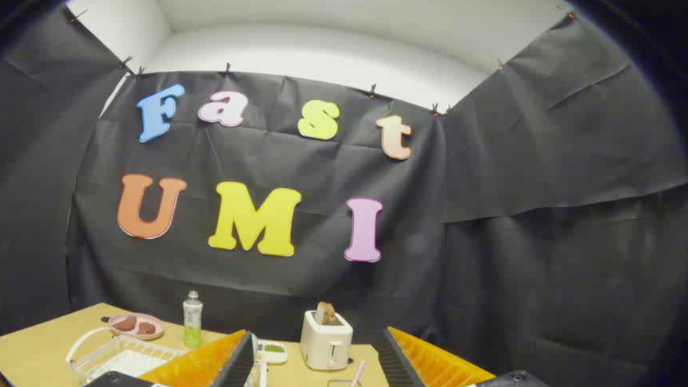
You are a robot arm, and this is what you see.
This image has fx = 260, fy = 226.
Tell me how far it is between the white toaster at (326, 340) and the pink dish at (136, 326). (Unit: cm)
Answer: about 65.3 centimeters
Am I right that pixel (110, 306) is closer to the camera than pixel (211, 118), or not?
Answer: yep
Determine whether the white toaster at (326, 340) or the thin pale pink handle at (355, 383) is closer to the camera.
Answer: the thin pale pink handle
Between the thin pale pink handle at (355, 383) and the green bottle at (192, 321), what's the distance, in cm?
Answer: about 53.1 centimeters
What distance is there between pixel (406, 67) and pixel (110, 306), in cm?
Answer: about 212.8 centimeters
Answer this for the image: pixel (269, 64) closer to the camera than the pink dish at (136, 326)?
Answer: nope
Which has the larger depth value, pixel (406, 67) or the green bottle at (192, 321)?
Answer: pixel (406, 67)
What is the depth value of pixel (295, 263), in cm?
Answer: about 97.7 centimeters
